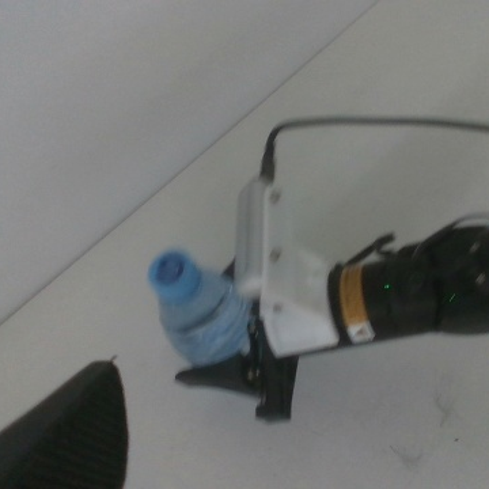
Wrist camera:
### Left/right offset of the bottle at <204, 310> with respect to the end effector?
6.1 cm to the left.

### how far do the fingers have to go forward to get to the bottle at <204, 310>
~27.1 cm.

